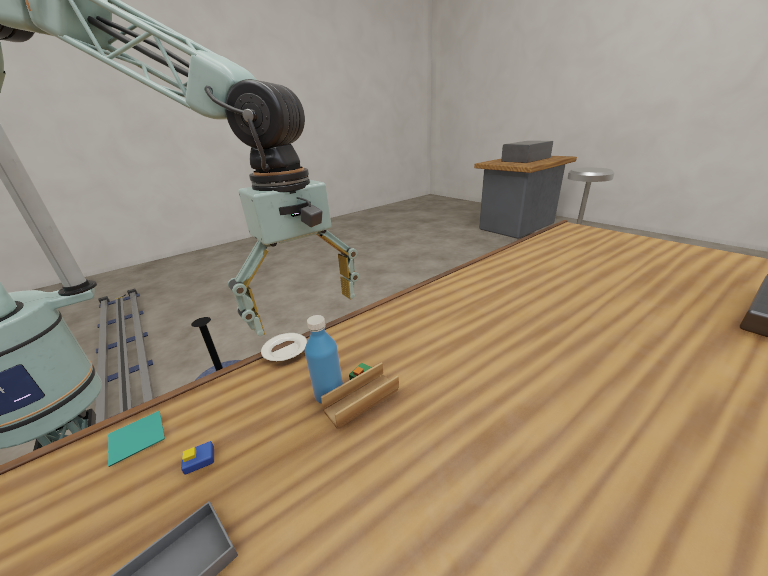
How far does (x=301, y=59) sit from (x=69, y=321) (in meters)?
4.056

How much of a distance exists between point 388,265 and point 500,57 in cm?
371.4

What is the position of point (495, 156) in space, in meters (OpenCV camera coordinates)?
(1.822, -2.149, 5.217)

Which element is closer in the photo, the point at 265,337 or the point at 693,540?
the point at 693,540

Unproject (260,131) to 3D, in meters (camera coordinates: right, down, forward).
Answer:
(-0.168, -0.213, 0.434)

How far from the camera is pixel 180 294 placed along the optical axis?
10.312 feet

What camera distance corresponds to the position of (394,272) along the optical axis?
10.851 feet

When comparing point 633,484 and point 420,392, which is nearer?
point 633,484

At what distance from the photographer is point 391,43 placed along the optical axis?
16.478 ft

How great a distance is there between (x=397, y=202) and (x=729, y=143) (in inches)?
170.48

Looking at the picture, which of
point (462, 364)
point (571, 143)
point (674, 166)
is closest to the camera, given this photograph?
point (462, 364)

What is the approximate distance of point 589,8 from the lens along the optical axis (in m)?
3.699

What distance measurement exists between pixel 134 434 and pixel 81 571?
0.233 m

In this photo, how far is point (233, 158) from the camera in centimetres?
421.3

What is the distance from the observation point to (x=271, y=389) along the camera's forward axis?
2.428 feet

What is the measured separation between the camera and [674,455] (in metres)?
0.547

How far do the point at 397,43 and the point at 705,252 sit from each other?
545.8cm

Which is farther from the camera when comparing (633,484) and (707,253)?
(707,253)

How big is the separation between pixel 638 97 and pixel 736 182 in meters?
1.344

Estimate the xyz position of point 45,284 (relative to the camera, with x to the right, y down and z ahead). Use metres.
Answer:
(-3.718, -0.038, 3.507)

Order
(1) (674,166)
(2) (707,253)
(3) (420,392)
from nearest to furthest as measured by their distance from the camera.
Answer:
(3) (420,392)
(2) (707,253)
(1) (674,166)

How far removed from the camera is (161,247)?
4.052 metres

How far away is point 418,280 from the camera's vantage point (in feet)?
10.210
